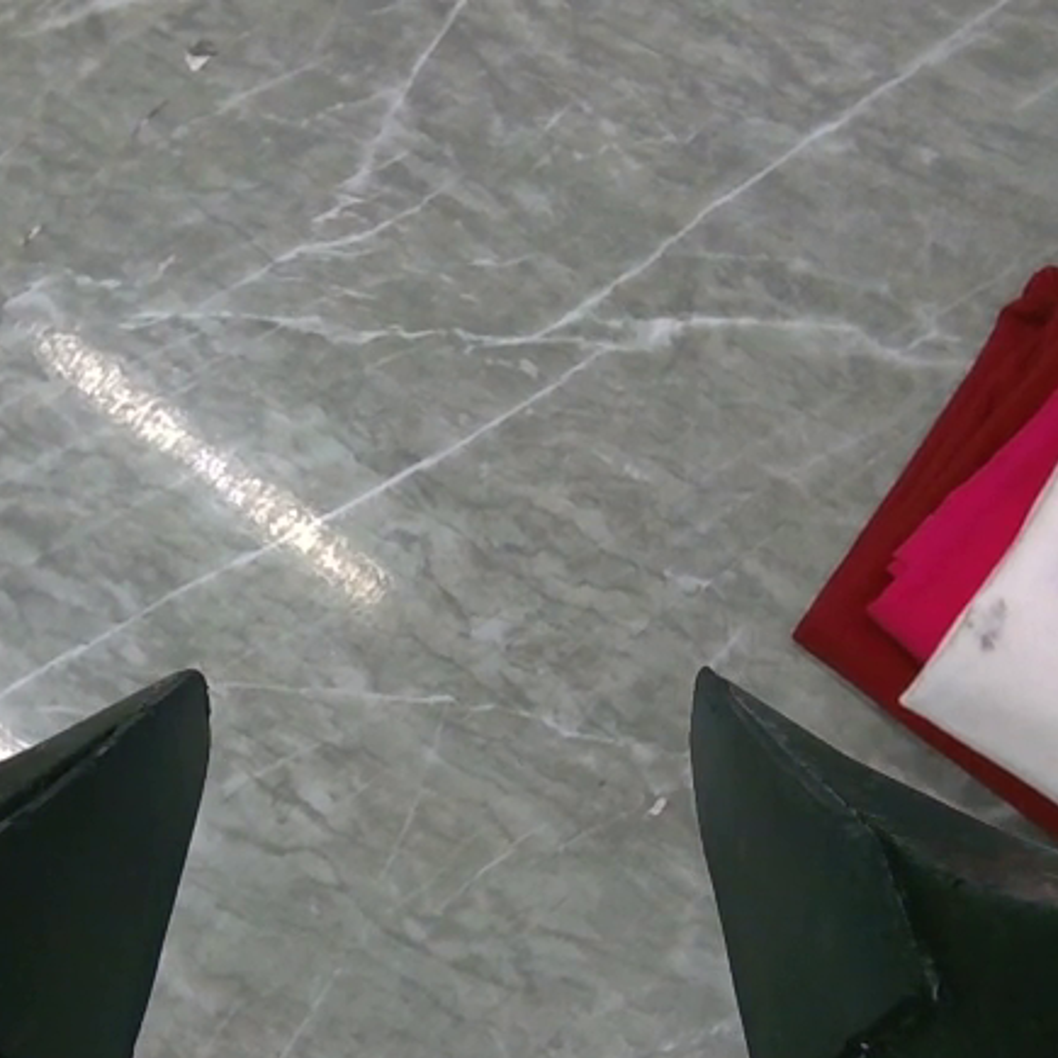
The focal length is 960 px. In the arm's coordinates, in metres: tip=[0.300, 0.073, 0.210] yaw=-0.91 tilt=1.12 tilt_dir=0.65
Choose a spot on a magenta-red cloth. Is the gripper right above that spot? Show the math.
Magenta-red cloth: pixel (949, 558)
Going straight down, the gripper lands at: (464, 767)
Offset right in the image ~ 0.168 m
Offset up in the image ~ 0.070 m
Image right, in the arm's axes = (cos(yaw), sin(yaw)) = (cos(-0.91), sin(-0.91)) = (0.614, -0.790)
Image up, in the arm's axes = (-sin(yaw), cos(yaw)) = (0.790, 0.614)
Move = offset right * image right + offset up * image up = 0.168 * (0.614, -0.790) + 0.070 * (0.790, 0.614) = (0.158, -0.090) m
New position = tip + move = (0.300, 0.073) + (0.158, -0.090) = (0.458, -0.017) m
Length of the move = sqrt(0.158**2 + (-0.090)**2) = 0.182 m
Lined up (within 0.02 m)? 0.182 >= 0.02, so no
